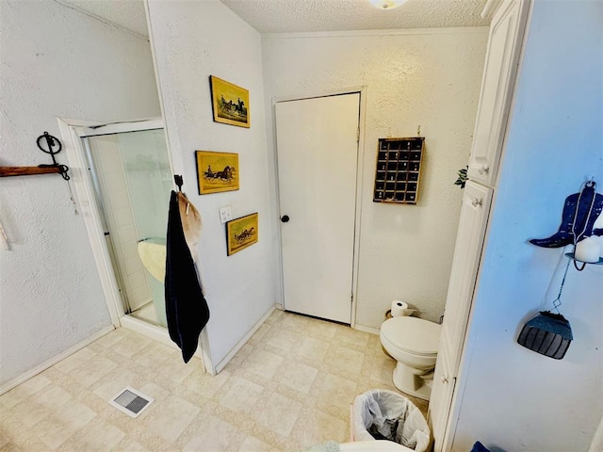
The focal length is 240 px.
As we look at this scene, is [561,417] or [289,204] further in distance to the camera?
[289,204]

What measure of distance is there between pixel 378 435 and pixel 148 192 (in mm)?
2350

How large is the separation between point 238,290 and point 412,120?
5.99 ft

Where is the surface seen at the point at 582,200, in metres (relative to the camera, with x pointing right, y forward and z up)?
(0.76, 0.65, 0.07)

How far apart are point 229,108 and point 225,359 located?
1.85m

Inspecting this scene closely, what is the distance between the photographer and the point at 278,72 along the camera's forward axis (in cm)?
193

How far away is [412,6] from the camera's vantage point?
1340 millimetres

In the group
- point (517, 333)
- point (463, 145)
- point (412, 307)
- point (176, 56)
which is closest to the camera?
point (517, 333)

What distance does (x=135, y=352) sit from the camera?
196 cm

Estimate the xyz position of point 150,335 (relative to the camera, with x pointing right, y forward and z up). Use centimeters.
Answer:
(-135, 212, -98)

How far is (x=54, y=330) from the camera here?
1832 mm

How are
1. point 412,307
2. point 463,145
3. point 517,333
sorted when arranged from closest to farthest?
point 517,333
point 463,145
point 412,307

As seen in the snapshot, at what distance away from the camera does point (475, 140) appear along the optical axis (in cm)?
104

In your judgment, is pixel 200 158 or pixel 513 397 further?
pixel 200 158

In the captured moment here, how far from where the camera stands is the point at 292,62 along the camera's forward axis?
1.87 m

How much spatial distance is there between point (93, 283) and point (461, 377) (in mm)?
2635

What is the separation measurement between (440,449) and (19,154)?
9.49 ft

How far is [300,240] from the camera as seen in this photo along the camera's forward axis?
2.21 metres

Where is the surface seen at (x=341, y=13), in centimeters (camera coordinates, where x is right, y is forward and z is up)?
(25, 148, 132)

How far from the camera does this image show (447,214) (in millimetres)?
1741

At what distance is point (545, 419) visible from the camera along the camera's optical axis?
82 centimetres

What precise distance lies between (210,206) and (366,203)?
118 centimetres

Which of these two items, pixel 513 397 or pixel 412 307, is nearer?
pixel 513 397
